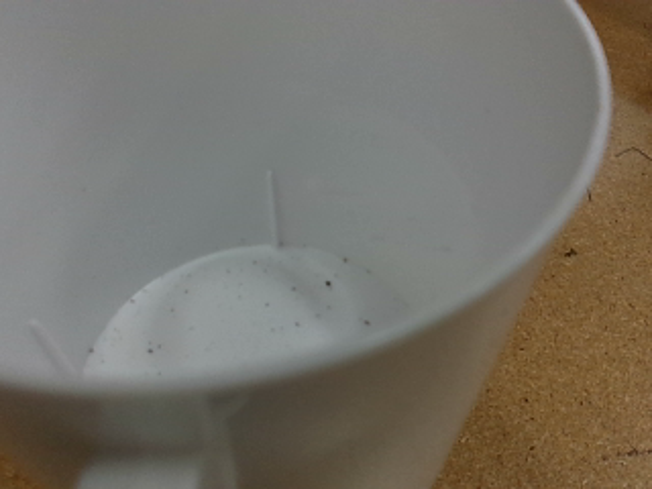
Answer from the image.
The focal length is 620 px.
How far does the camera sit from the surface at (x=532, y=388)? Around 31.5cm
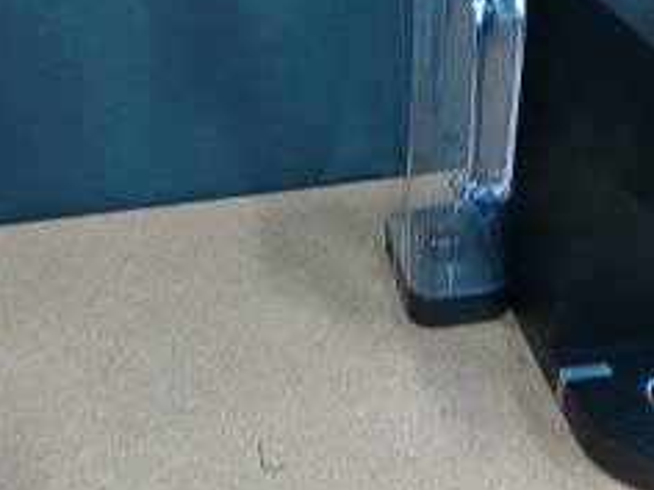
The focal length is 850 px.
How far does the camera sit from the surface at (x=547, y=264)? Around 54.3cm
